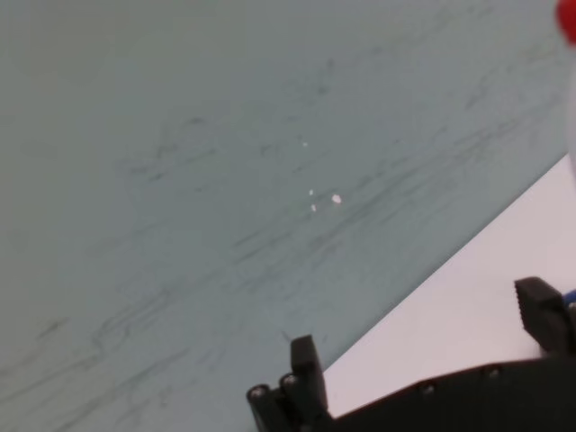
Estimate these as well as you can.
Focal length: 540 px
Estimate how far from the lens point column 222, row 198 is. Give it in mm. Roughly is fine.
432

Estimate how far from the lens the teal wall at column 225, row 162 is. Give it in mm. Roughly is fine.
433

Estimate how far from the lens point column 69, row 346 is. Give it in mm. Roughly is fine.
368

